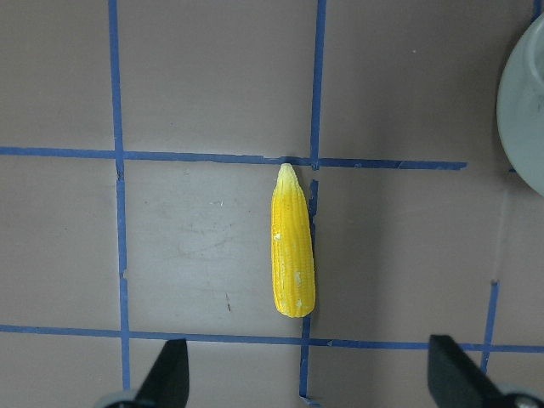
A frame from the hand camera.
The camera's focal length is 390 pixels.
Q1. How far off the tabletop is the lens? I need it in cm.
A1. 48.0 cm

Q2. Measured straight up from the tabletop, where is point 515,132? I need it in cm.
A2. 3.0 cm

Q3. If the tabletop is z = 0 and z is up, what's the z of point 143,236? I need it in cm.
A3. 0.0 cm

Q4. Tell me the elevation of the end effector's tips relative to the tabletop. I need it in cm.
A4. 33.4 cm

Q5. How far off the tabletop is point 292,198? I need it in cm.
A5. 3.5 cm

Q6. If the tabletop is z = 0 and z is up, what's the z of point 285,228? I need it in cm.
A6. 4.5 cm

